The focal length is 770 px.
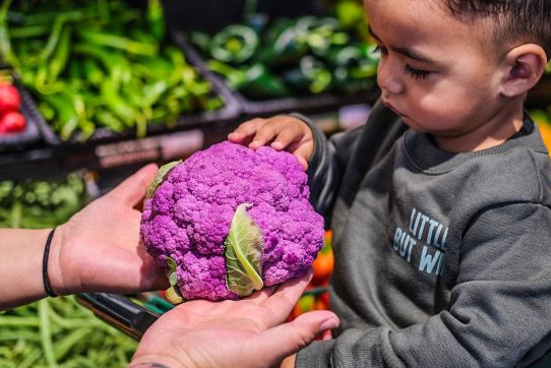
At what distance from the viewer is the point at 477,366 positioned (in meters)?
1.18

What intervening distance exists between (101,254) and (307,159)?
43cm

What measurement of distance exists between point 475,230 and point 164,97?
165 centimetres

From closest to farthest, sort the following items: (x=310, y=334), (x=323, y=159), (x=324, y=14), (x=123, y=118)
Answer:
(x=310, y=334) → (x=323, y=159) → (x=123, y=118) → (x=324, y=14)

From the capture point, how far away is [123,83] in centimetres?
277

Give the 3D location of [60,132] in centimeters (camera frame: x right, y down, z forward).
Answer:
(-68, -16, 248)

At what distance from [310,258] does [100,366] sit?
869 millimetres

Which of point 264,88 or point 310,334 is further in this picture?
point 264,88

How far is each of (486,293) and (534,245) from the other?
4.3 inches

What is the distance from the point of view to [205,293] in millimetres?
1258

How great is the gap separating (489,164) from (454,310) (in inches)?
9.7

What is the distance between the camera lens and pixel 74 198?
94.1 inches

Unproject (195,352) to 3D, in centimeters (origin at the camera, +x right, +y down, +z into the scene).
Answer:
(-11, 24, 111)

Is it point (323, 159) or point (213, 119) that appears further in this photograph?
point (213, 119)

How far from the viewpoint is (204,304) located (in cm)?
126

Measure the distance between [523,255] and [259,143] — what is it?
490 millimetres

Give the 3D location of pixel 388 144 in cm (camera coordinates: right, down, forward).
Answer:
(23, -8, 153)

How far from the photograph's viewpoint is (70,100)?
8.55ft

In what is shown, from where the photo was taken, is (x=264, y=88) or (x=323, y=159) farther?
(x=264, y=88)

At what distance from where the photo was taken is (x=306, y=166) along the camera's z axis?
1.44m

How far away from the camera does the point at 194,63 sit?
2905 millimetres

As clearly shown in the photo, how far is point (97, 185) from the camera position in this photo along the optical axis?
2.61m

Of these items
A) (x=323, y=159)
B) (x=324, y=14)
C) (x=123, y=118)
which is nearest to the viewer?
(x=323, y=159)
